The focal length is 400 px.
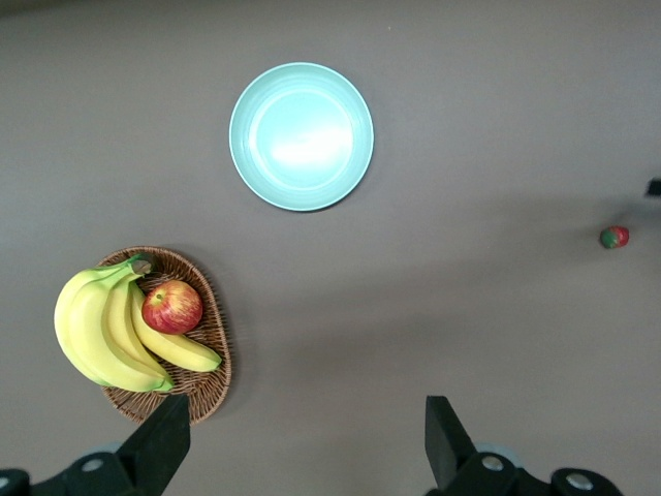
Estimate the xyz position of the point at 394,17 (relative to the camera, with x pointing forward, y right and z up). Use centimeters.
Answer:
(54.7, 8.3, 32.4)

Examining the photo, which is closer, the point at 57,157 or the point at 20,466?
the point at 57,157

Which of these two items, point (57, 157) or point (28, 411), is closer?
point (57, 157)

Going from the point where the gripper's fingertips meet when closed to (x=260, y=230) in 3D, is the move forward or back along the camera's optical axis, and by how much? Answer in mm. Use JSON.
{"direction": "forward", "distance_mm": 422}

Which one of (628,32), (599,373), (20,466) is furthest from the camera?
(20,466)

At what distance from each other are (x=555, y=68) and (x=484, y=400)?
48.8 cm

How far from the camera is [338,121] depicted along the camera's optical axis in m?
0.559

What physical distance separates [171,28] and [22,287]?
449 millimetres

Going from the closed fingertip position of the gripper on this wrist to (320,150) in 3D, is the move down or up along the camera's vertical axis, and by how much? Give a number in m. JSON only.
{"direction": "up", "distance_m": 0.206}

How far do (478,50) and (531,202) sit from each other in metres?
0.224

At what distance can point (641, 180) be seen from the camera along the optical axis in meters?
0.562

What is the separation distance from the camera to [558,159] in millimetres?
562

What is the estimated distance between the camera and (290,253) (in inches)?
23.19

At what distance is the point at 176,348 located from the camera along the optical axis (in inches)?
22.07

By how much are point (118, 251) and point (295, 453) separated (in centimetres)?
40.5

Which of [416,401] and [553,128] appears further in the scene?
[416,401]

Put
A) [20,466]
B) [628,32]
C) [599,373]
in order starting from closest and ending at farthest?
[628,32] → [599,373] → [20,466]

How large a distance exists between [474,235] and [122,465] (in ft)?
1.789

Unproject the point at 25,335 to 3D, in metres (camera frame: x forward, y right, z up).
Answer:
(0.617, -0.480, -0.129)

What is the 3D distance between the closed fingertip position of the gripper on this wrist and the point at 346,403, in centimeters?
48.1

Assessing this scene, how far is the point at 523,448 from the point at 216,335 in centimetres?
49.9

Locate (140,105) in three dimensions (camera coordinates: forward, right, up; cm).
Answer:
(57.1, -27.7, 21.1)

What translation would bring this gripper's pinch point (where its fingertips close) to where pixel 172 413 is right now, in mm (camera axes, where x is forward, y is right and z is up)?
(-29, -44, 8)

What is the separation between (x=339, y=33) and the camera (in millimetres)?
552

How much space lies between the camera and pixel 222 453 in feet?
2.067

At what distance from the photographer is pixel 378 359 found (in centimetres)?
60.3

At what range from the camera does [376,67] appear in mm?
556
